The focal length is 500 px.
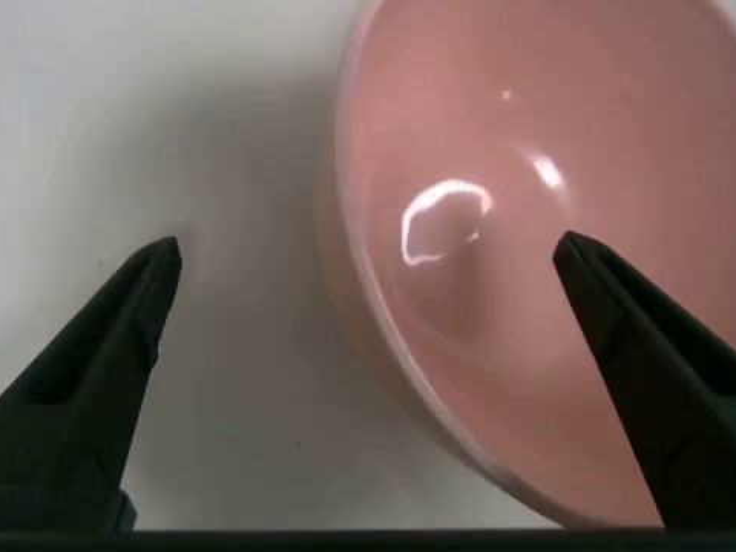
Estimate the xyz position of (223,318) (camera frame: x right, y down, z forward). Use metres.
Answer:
(-0.046, 0.013, 0.155)

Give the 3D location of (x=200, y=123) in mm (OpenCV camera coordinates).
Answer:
(-57, -51, 165)

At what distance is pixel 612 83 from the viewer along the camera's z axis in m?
0.17

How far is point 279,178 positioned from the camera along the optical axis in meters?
0.17

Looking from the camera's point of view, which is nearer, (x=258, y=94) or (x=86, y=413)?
(x=86, y=413)

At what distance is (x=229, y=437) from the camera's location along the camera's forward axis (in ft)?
0.49

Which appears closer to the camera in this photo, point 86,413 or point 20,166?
point 86,413

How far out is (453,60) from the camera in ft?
0.52

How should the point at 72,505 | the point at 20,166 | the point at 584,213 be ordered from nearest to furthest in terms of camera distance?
1. the point at 72,505
2. the point at 20,166
3. the point at 584,213

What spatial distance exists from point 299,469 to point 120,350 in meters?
0.08

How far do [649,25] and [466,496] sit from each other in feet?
0.52

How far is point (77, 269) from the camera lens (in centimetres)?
14.1

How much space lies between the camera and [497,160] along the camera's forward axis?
0.593 ft

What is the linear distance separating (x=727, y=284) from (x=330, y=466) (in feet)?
0.44

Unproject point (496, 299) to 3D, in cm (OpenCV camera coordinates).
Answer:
(4.3, 0.8, 17.7)

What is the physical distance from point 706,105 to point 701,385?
108 millimetres

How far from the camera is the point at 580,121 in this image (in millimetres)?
175

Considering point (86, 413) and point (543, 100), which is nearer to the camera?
point (86, 413)

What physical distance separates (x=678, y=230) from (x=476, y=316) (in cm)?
6.9

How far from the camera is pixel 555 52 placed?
0.531 feet

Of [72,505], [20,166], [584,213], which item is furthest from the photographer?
[584,213]

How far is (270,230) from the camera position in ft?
0.55

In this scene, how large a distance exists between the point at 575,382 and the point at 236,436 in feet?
0.35
